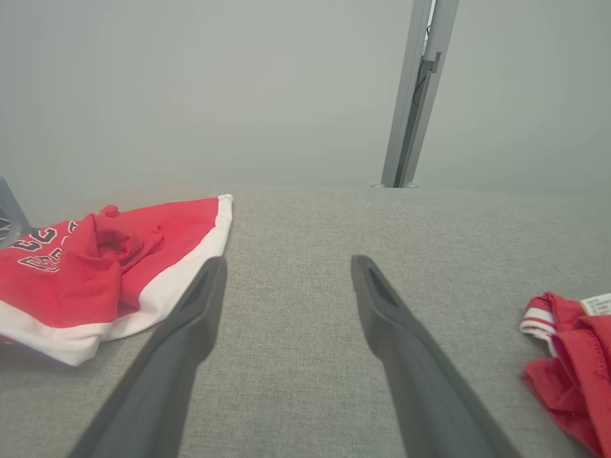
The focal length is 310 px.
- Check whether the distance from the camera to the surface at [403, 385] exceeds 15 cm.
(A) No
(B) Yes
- A
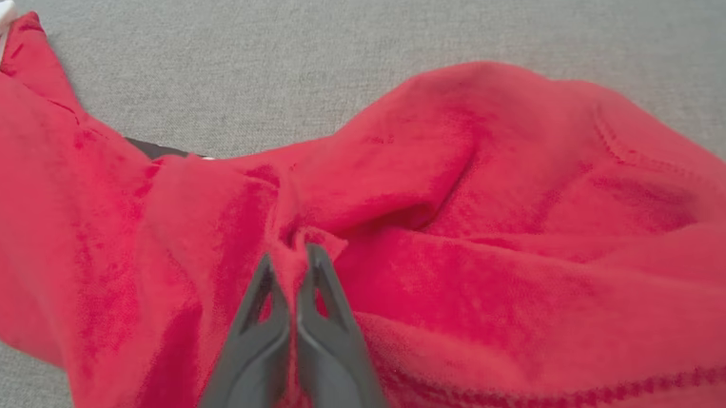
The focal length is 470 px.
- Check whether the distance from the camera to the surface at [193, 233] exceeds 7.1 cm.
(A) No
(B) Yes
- B
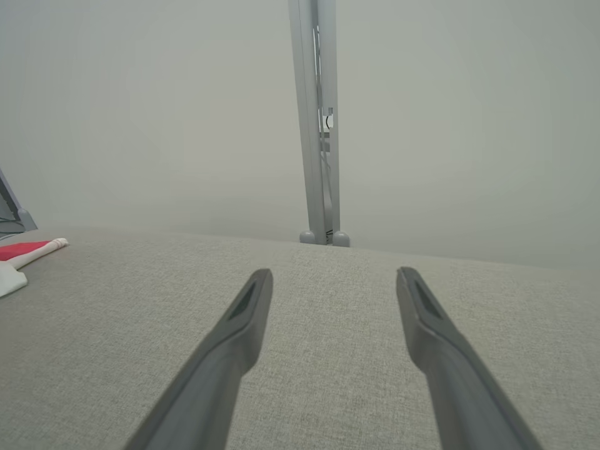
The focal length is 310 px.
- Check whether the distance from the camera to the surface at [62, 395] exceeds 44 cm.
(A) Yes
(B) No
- B
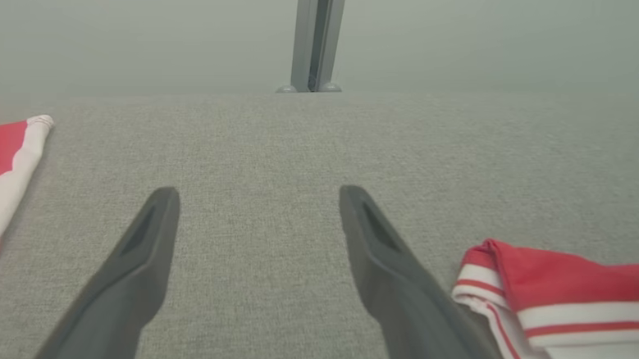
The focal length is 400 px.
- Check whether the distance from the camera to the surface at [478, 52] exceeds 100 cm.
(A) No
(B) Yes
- A
